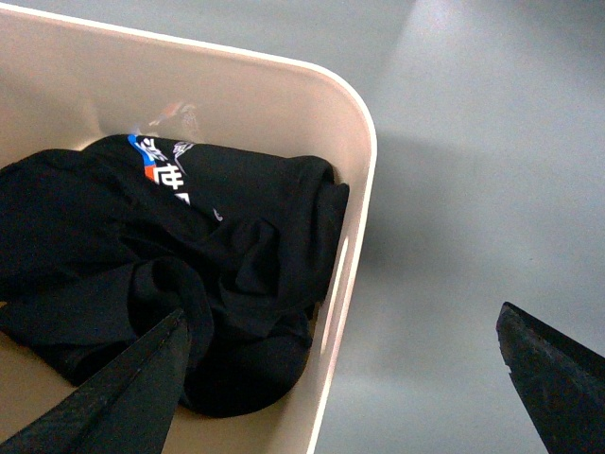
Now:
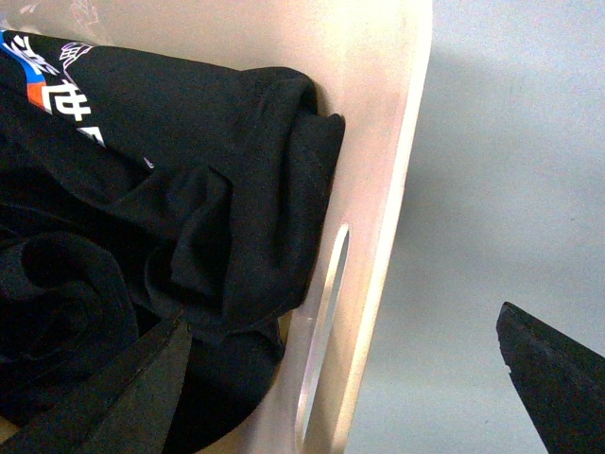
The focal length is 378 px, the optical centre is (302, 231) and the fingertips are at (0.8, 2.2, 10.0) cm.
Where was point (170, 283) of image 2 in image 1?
[238, 289]
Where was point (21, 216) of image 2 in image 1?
[146, 246]
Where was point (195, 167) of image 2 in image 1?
[252, 219]
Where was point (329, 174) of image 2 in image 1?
[341, 219]
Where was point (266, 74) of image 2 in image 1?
[302, 160]
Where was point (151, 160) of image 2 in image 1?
[222, 214]
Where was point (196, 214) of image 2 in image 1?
[253, 248]
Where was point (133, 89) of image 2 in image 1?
[218, 170]
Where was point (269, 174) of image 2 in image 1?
[305, 220]
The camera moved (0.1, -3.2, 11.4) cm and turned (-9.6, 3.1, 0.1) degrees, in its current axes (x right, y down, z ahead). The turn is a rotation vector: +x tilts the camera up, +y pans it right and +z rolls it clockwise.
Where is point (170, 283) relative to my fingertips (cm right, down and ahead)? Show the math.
Same point in image 1: (238, 289)
Lens distortion: small
Corrected for the turn = (238, 289) rotated by (9.6, -3.1, -0.1) degrees = (218, 226)
Parallax in y = 226 - 283 = -57 px
Pixels from centre = 226 - 231 = -5 px
Depth = (focal length * move down - pixels from centre * move ahead) / parallax = (378 * (-3.2) - (-5) * 11.4) / (-57) = (-1209.6 - (-57)) / (-57) = -1152.6 / (-57) = 20.2 cm
Right of the camera = (x - centre x) * depth / focal length = (170 - 302) * 20.2 / 378 = -7.1 cm
Down from the camera = (y - centre y) * depth / focal length = (283 - 231) * 20.2 / 378 = 2.8 cm
Offset = (right, down, depth) - fingertips = (-7.1, 2.8, 20.2) - (0.8, 2.2, 10.0) = (-7.9, 0.6, 10.2) cm
Between the fingers? no
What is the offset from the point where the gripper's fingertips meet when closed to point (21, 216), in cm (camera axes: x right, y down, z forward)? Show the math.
Same point in image 1: (146, 246)
Lens distortion: small
Corrected for the turn = (146, 246) rotated by (9.6, -3.1, -0.1) degrees = (120, 182)
Parallax in x = 120 - 21 = 99 px
Pixels from centre = 120 - 302 = -182 px
Depth = (focal length * move right - pixels from centre * move ahead) / parallax = (378 * 0.1 - (-182) * 11.4) / 99 = (37.8 - (-2074.8)) / 99 = 2112.6 / 99 = 21.3 cm
Right of the camera ≈ -16.1 cm
Down from the camera ≈ -0.9 cm
Offset = (right, down, depth) - fingertips = (-16.1, -0.9, 21.3) - (0.8, 2.2, 10.0) = (-16.9, -3.1, 11.3) cm
Between the fingers? no
